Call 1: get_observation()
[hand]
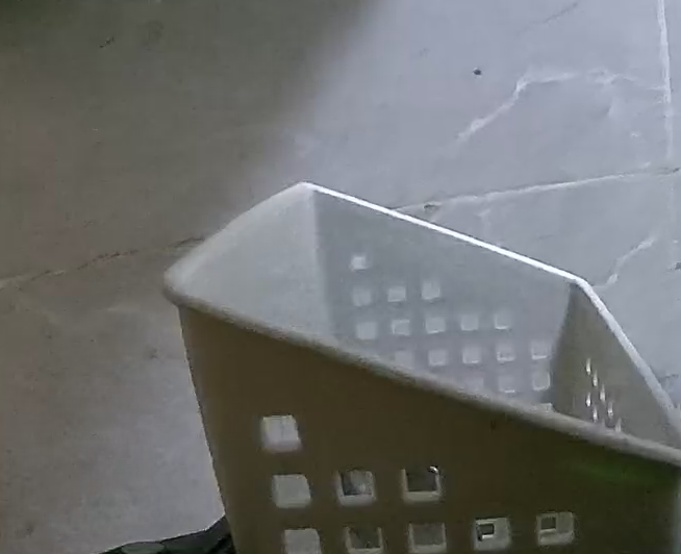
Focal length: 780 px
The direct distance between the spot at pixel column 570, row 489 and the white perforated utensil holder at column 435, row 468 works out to 2 cm.
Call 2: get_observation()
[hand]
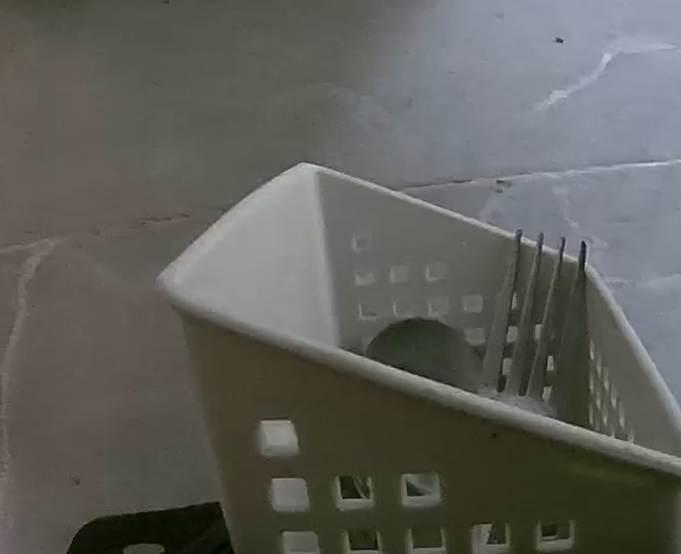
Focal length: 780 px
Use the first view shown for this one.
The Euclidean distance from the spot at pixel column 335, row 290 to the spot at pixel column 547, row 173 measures 22 cm.
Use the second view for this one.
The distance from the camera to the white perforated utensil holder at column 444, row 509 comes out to 11 cm.
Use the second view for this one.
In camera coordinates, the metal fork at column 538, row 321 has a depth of 21 cm.
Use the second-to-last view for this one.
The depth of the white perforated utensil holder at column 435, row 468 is 11 cm.
